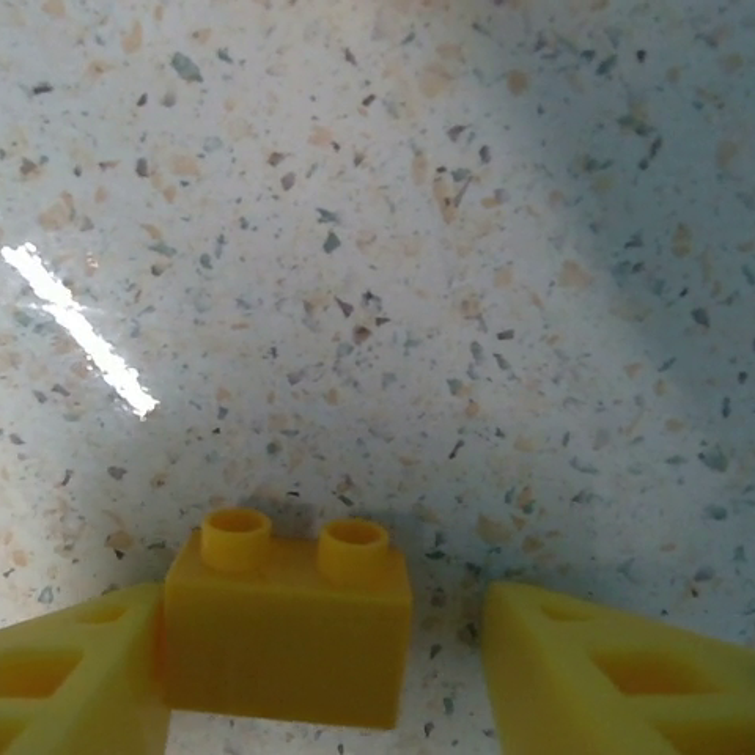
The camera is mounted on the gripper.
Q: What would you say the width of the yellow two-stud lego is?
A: 0.031 m.
